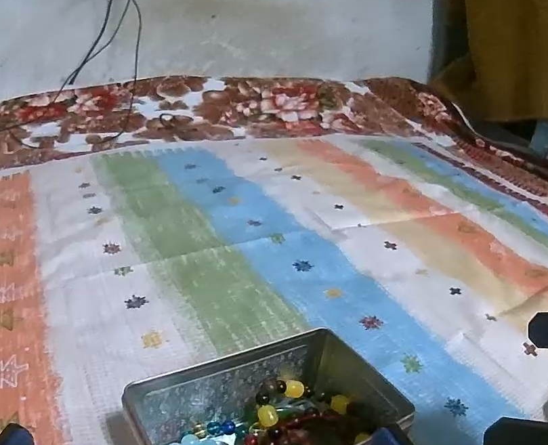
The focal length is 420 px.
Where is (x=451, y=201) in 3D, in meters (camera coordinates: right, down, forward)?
(0.341, -0.054, 0.753)

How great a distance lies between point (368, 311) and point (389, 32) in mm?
1382

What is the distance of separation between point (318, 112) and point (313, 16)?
0.407 m

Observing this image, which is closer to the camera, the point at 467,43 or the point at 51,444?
the point at 51,444

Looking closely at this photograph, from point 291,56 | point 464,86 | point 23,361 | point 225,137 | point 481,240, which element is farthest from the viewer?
point 464,86

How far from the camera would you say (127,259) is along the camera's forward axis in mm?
444

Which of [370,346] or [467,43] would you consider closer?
[370,346]

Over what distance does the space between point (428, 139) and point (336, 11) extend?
543mm

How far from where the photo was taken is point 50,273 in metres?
0.403

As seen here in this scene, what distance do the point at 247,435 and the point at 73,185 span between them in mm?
539

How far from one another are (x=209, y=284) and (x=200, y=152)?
453 mm

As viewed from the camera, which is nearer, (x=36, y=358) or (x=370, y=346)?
(x=36, y=358)

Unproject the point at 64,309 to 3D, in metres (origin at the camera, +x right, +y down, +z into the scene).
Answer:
(-0.196, 0.077, 0.350)

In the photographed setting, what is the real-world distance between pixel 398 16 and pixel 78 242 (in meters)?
1.476

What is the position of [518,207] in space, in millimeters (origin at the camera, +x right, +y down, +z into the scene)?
(539, -61, 807)

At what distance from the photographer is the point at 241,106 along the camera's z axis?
1.107 m

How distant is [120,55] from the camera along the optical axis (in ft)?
3.580

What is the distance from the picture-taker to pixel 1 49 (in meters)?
0.914

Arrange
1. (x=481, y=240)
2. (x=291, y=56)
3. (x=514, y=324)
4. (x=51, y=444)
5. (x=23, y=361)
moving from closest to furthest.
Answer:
(x=51, y=444) → (x=23, y=361) → (x=514, y=324) → (x=481, y=240) → (x=291, y=56)

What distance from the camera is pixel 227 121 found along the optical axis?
1.056 meters

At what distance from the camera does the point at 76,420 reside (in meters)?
0.238

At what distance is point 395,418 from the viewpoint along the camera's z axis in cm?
21.6

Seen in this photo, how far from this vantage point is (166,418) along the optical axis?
0.226 meters
